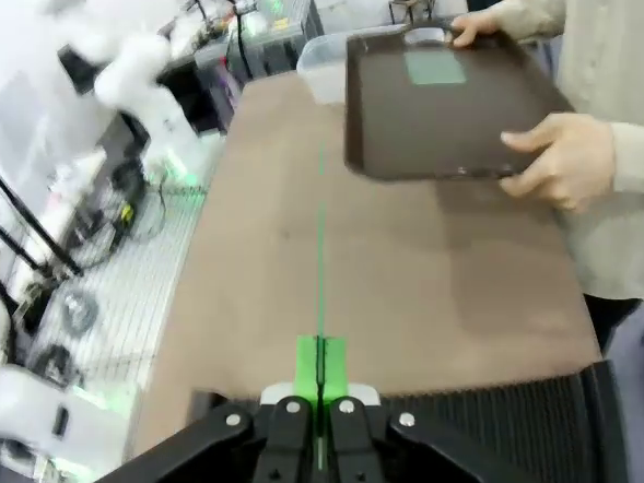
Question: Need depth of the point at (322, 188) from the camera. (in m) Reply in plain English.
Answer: Along the camera's viewing axis, the point at (322, 188) is 0.674 meters out.

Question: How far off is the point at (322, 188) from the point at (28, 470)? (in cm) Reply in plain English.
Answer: distance from the point at (28, 470) to the point at (322, 188) is roughly 81.3 centimeters

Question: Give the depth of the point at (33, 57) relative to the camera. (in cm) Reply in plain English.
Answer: From the viewpoint of this photo, the point at (33, 57) is 216.2 centimeters away.

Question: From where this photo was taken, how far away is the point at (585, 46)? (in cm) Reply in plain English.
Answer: The point at (585, 46) lies at roughly 38.3 centimeters from the camera.

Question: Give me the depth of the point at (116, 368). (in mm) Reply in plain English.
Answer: The point at (116, 368) appears at a camera distance of 692 millimeters.

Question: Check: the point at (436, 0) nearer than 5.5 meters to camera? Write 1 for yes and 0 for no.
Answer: 1

